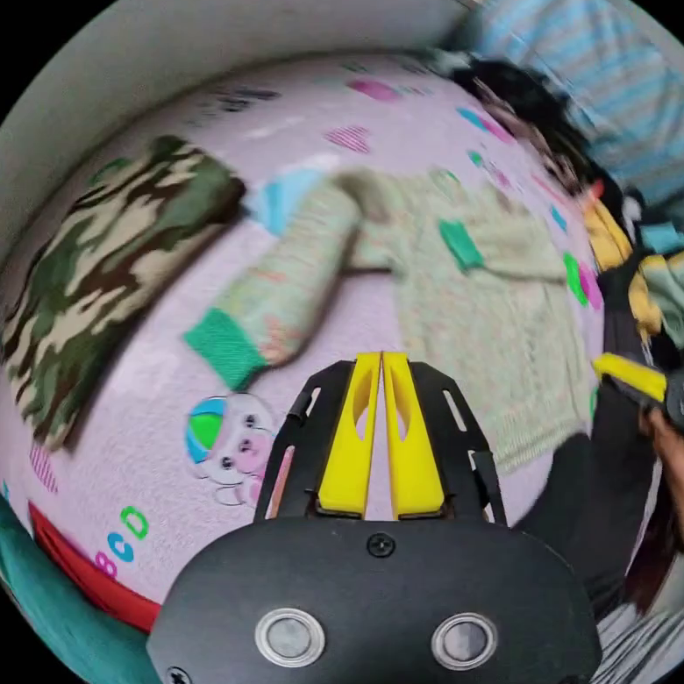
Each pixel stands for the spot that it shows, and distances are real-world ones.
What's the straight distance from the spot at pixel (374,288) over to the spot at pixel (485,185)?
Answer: 38.0 centimeters
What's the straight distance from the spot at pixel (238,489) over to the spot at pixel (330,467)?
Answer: 22.0 centimeters
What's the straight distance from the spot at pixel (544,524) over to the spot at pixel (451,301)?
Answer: 37.4 centimeters
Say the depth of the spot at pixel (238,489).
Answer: 22.2 centimeters
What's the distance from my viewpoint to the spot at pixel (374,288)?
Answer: 29.6 centimeters
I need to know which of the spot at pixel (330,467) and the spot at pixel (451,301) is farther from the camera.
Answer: The spot at pixel (451,301)
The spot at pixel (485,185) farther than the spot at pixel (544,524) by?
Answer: 17.8 centimeters
